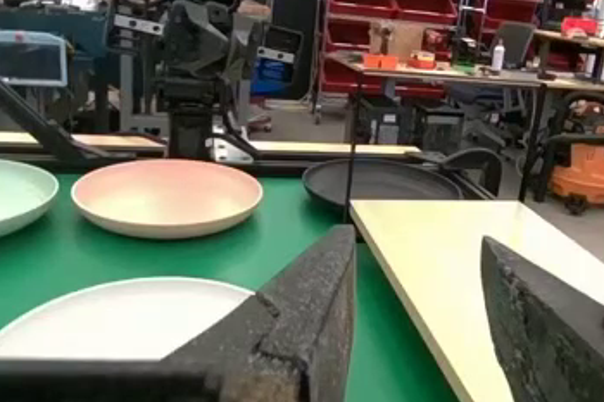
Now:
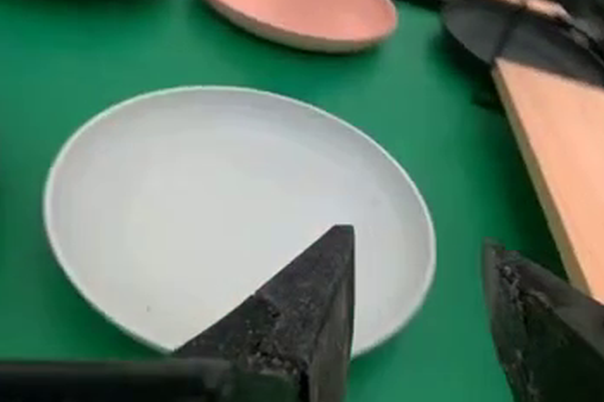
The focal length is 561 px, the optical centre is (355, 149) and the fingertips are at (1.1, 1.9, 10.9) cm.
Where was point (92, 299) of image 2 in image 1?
out of view
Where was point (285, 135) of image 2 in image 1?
[177, 308]
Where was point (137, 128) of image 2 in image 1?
[38, 334]
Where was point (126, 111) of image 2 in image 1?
[26, 322]
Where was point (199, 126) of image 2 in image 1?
[96, 320]
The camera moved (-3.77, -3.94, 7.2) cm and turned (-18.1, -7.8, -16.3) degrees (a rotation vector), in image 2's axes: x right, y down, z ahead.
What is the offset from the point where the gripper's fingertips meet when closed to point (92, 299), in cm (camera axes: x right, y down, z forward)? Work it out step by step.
In image 1: out of view, so can't triangulate
Estimated depth ≈ 20.9 cm
Right of the camera = (x - centre x) · depth / focal length = (92 - 355) · 20.9 / 561 = -9.8 cm
Down from the camera = (y - centre y) · depth / focal length = (299 - 149) · 20.9 / 561 = 5.6 cm
From the fingertips = (right, down, depth) - fingertips = (-9.8, 5.6, 20.9) - (1.1, 1.9, 10.9) = (-10.9, 3.7, 10.0) cm
If I closed now, would that point be between the fingertips? no
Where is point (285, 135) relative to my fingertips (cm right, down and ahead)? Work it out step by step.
In image 1: (177, 308)
Lens distortion: small
Corrected for the turn = (177, 308) rotated by (18.1, 7.8, 16.3) degrees = (250, 84)
Disparity in y = 84 - 135 = -51 px
Pixels from centre = 84 - 149 = -65 px
Depth = (focal length · move down - pixels from centre · move ahead) / disparity = (561 · (-3.94) - (-65) · 7.2) / (-51) = (-2210.34 - (-468)) / (-51) = -1742.34 / (-51) = 34.2 cm
Right of the camera = (x - centre x) · depth / focal length = (285 - 355) · 34.2 / 561 = -4.3 cm
Down from the camera = (y - centre y) · depth / focal length = (135 - 149) · 34.2 / 561 = -0.9 cm
From the fingertips = (right, down, depth) - fingertips = (-4.3, -0.9, 34.2) - (1.1, 1.9, 10.9) = (-5.4, -2.8, 23.3) cm
If I closed now, would that point be between the fingertips? no
